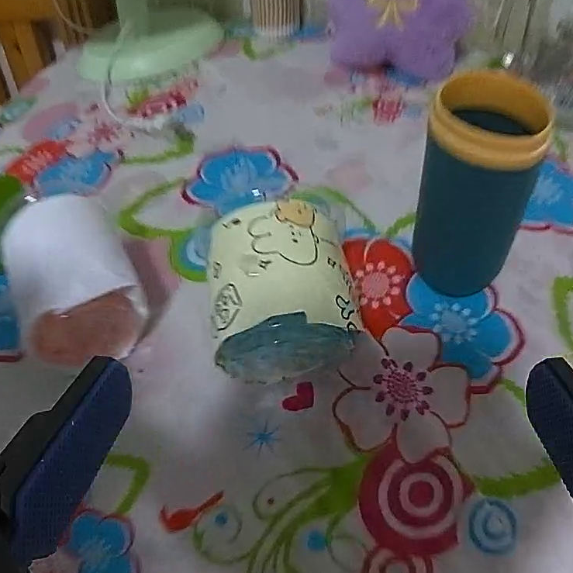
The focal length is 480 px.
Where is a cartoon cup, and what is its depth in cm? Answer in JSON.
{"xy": [285, 318], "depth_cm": 18.0}
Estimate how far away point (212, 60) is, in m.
0.466
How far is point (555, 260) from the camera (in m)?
0.275
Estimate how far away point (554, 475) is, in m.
0.180
